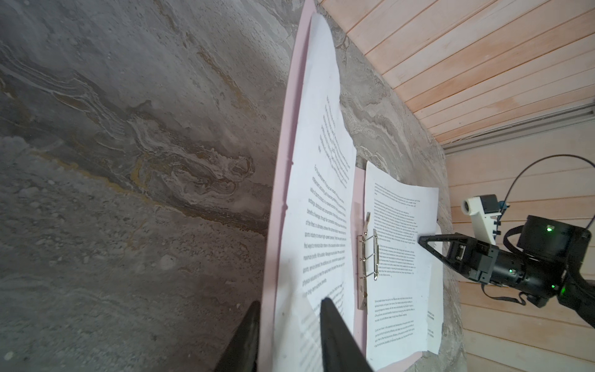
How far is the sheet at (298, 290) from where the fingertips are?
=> 2.5 centimeters, roughly.
